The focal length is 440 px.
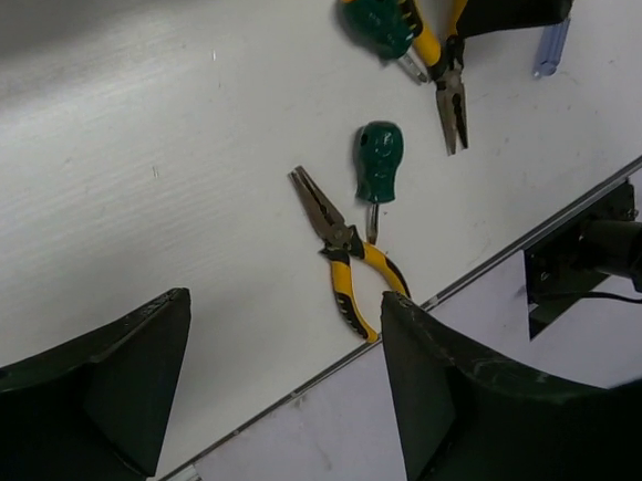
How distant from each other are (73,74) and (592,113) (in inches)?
20.05

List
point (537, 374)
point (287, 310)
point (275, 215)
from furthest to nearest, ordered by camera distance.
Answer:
1. point (287, 310)
2. point (275, 215)
3. point (537, 374)

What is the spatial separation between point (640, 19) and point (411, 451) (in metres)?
0.597

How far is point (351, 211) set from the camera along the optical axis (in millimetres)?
350

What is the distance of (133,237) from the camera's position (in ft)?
0.876

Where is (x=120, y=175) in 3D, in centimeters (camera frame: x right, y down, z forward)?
(-12.1, -4.0, 25.7)

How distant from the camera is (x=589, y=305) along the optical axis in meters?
0.568

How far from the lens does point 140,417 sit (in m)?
0.103

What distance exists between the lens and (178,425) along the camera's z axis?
0.306m

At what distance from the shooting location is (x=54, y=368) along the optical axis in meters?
0.078

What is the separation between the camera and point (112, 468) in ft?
0.289

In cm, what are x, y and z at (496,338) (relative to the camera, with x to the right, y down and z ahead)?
(19.0, 10.7, 47.8)

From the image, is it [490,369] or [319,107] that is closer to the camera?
[490,369]

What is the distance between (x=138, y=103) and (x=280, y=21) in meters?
0.110

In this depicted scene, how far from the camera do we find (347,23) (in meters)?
0.316

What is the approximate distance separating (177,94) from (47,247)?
0.120m

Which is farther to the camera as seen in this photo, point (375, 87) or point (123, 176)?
point (375, 87)

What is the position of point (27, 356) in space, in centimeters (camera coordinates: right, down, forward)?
(-17.5, 6.9, 24.7)

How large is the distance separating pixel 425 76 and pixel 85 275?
11.62 inches

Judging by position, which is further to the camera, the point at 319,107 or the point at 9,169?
the point at 319,107

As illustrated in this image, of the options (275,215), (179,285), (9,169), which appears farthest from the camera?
(275,215)

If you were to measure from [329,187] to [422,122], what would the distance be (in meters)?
0.104

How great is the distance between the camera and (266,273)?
320 millimetres
